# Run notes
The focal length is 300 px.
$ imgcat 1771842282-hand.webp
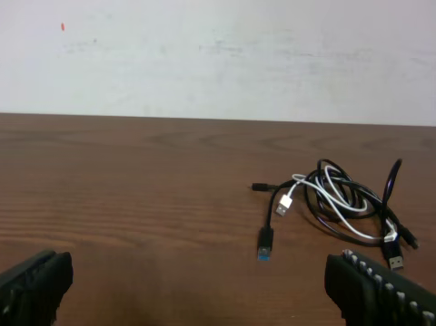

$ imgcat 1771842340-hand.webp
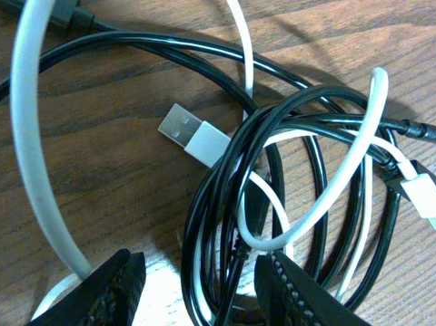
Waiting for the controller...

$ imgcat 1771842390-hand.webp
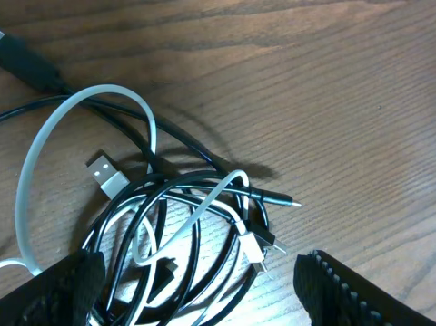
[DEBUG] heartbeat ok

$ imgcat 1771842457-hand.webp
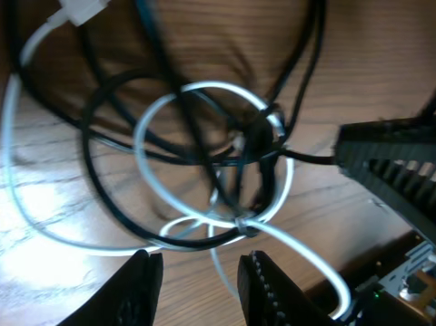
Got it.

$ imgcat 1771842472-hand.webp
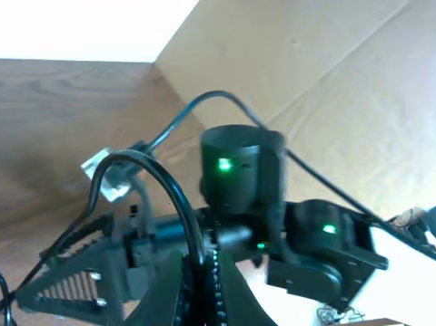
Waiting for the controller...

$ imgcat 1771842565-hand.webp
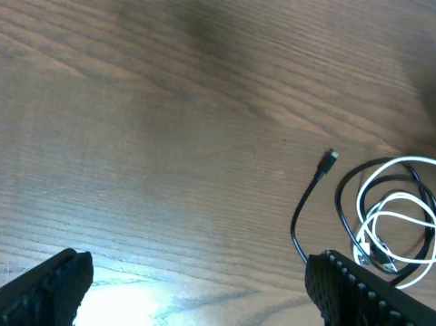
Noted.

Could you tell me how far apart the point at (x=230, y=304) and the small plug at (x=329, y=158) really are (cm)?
The distance of the point at (x=230, y=304) from the small plug at (x=329, y=158) is about 19.2 cm.
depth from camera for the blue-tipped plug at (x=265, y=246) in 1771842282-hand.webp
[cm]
The range from the camera to the blue-tipped plug at (x=265, y=246) in 1771842282-hand.webp is 32.4 cm.
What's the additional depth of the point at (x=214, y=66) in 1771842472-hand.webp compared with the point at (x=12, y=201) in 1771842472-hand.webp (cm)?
The difference in camera distance, the point at (x=214, y=66) in 1771842472-hand.webp minus the point at (x=12, y=201) in 1771842472-hand.webp, is 46.9 cm.
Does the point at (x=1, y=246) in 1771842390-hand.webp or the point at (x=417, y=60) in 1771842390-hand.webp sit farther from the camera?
Seen from the camera, of the point at (x=1, y=246) in 1771842390-hand.webp and the point at (x=417, y=60) in 1771842390-hand.webp the further one is the point at (x=417, y=60) in 1771842390-hand.webp.
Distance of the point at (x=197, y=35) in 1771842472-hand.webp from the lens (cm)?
The depth at the point at (x=197, y=35) in 1771842472-hand.webp is 88.1 cm.
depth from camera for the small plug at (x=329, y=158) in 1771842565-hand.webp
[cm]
Measured from the camera, the small plug at (x=329, y=158) in 1771842565-hand.webp is 34.0 cm away.
